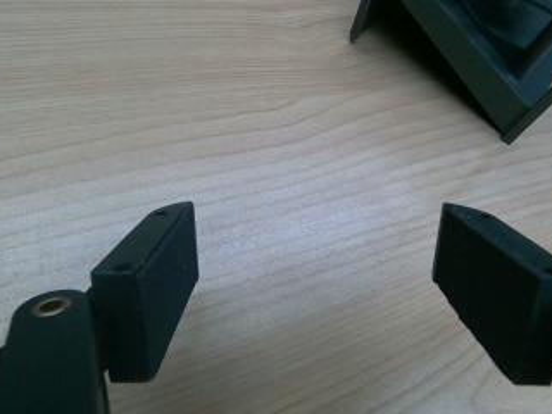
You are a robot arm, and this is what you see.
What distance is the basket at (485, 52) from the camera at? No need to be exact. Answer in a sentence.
The z-distance from the camera to the basket at (485, 52) is 157 mm.
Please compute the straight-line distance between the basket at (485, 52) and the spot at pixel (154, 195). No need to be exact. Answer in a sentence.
Measured in 3D, the distance from the basket at (485, 52) to the spot at pixel (154, 195) is 148 mm.
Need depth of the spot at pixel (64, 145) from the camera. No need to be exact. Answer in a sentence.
Looking through the camera, the spot at pixel (64, 145) is about 135 mm away.
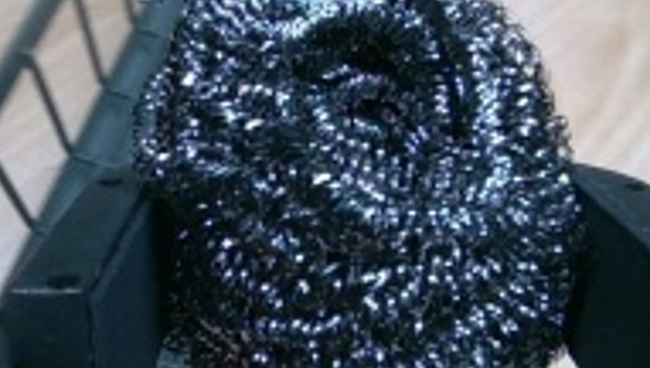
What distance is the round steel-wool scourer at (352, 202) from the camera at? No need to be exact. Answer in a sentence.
The z-distance from the camera to the round steel-wool scourer at (352, 202) is 80 mm.
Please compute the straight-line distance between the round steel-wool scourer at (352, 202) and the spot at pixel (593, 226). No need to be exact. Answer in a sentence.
Measured in 3D, the distance from the round steel-wool scourer at (352, 202) to the spot at pixel (593, 226) is 31 mm.
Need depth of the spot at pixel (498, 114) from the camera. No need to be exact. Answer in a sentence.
Looking through the camera, the spot at pixel (498, 114) is about 87 mm away.
